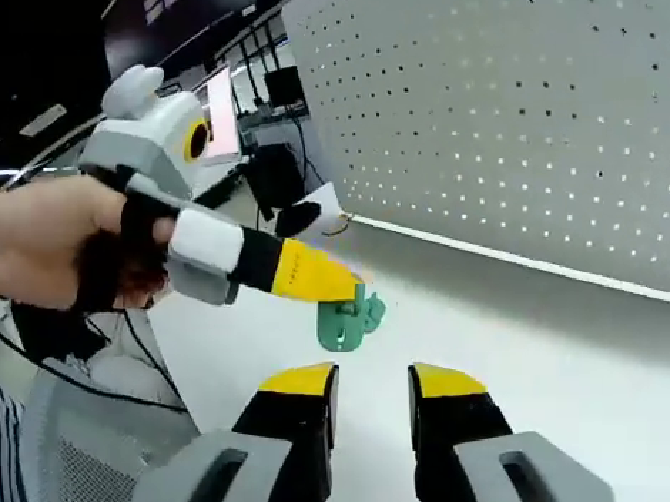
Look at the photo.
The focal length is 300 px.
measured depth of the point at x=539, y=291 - 0.266 metres.
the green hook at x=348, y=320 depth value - 0.162 metres.
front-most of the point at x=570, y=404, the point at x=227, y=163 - The point at x=570, y=404.
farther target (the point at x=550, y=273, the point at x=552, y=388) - The point at x=550, y=273.
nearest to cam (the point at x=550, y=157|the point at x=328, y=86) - The point at x=550, y=157.
